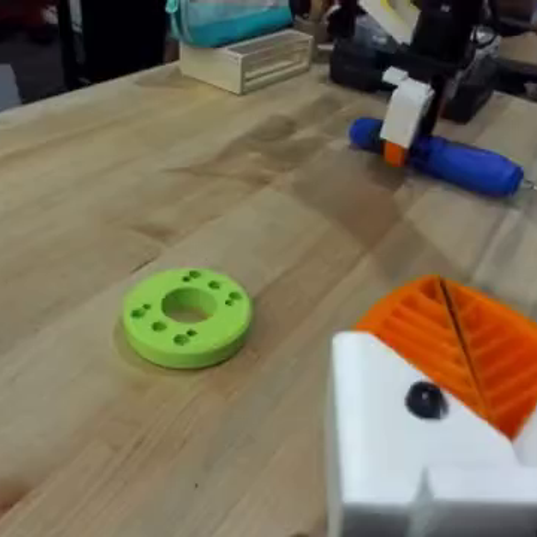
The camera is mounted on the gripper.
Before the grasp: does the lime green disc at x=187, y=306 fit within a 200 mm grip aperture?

yes

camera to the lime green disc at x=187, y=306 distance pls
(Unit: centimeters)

40.0 cm from the camera.

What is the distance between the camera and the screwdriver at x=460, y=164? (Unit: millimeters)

About 606 mm from the camera.

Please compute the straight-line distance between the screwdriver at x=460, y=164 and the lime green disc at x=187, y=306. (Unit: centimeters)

The distance is about 36.3 cm.

